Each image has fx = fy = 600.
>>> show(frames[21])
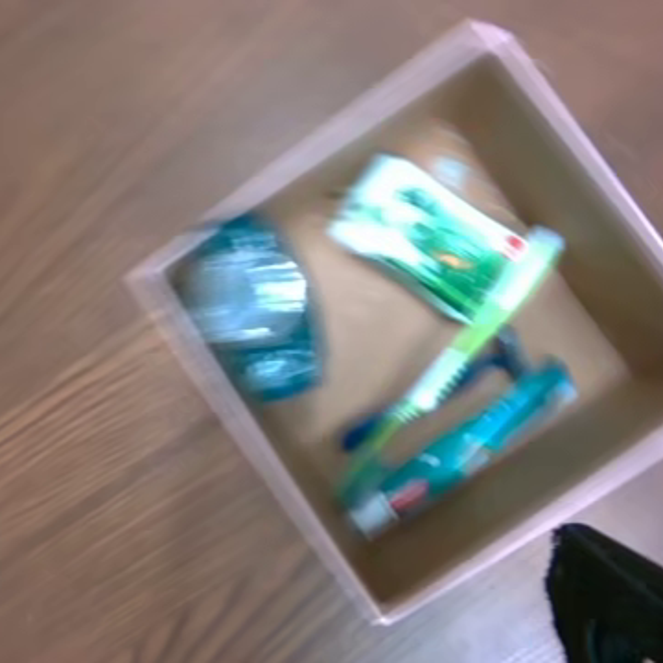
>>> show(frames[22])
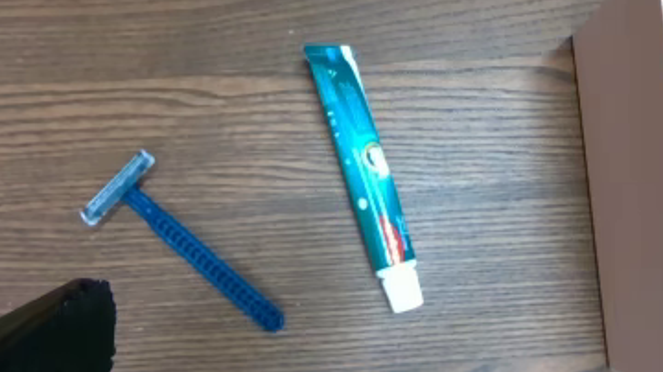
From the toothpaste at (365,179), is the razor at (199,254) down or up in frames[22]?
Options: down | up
down
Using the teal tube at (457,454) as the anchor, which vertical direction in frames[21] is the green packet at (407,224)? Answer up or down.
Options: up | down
up
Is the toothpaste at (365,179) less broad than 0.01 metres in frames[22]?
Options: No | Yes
No
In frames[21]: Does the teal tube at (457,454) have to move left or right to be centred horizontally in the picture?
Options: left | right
left
